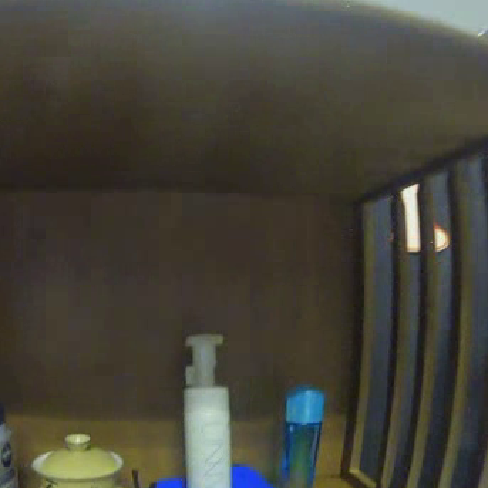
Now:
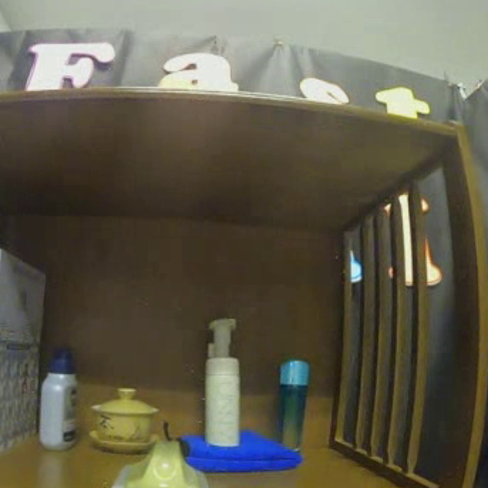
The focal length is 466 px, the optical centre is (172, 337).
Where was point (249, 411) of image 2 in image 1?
[243, 452]
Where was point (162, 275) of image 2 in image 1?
[119, 270]
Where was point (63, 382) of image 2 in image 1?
out of view
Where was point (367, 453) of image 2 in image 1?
out of view
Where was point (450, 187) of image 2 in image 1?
out of view
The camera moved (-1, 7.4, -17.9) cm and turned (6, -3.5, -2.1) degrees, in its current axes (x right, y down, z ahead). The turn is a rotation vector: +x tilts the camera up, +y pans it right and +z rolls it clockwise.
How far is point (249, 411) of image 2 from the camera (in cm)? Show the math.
Same point in image 1: (243, 452)
Lens distortion: too large to triangulate
Estimated depth ~ 67.2 cm
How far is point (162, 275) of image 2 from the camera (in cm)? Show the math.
Same point in image 1: (119, 270)
Lens distortion: too large to triangulate
Estimated depth ~ 68.5 cm
